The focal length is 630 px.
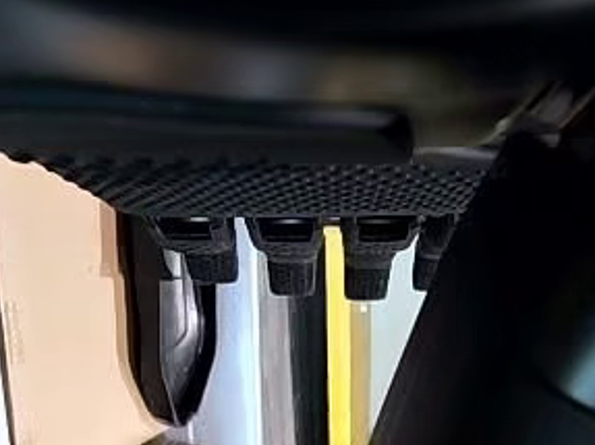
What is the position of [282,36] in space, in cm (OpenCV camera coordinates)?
(-0.1, -1.4, 5.1)

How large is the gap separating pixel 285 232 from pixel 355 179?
48 millimetres

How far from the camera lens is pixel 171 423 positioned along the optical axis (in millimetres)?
616

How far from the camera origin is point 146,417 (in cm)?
60.7

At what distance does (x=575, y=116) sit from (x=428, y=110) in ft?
0.041

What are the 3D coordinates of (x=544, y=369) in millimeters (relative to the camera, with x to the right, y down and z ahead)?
(20, 12, 49)

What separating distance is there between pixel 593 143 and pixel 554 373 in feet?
0.062

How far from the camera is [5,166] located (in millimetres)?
466

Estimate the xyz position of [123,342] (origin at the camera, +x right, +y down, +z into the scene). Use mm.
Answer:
(-160, 111, 579)

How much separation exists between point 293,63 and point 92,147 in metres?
0.024

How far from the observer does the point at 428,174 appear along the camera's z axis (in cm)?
7.6

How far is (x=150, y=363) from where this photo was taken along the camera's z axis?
1.930 ft

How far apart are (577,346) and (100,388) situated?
554 millimetres

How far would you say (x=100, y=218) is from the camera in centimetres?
55.7

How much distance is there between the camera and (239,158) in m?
0.064

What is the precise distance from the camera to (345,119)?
56 mm

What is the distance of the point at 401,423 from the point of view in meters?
0.061
